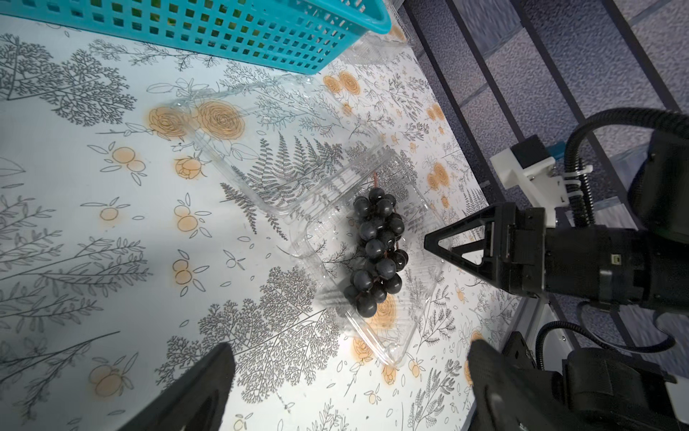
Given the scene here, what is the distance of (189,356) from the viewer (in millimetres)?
156

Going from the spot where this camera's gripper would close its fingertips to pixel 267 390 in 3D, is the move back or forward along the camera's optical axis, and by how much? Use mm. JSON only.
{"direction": "forward", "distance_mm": 80}

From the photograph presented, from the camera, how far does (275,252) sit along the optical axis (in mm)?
214

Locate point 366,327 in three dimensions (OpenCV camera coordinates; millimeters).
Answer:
(19, 106, 243)

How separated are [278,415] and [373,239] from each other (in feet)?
0.490

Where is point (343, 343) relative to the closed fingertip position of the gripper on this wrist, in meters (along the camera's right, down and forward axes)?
(-0.004, 0.061, 0.127)

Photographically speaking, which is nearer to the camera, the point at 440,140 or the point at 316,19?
the point at 316,19

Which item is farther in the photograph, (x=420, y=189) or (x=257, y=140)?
(x=420, y=189)

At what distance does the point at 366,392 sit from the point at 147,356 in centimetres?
17.2

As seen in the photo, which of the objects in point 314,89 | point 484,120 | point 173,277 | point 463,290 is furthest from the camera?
point 484,120

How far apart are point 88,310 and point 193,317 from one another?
2.07 inches

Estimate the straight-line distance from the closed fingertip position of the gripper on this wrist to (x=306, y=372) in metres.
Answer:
0.127

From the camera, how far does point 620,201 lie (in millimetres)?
435

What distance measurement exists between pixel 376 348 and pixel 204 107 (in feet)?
0.881

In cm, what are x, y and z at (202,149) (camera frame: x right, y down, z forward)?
(-12.4, -5.2, 20.6)

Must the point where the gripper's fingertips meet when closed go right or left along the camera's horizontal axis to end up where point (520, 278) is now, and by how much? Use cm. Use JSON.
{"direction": "right", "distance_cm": 13.7}

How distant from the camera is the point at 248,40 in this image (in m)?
0.233

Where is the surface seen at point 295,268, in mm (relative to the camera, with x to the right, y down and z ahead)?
(-47, 46, 220)

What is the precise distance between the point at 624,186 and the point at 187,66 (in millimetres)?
675

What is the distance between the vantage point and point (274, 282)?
0.670ft

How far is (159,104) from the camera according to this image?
0.649 ft

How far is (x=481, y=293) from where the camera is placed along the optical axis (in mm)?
389

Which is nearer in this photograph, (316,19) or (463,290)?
(316,19)

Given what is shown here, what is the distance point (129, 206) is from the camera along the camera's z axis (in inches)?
6.47

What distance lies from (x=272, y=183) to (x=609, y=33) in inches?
23.22

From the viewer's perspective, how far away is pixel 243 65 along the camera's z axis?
0.860 ft

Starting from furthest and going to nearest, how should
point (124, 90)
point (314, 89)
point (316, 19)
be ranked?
point (314, 89) → point (316, 19) → point (124, 90)
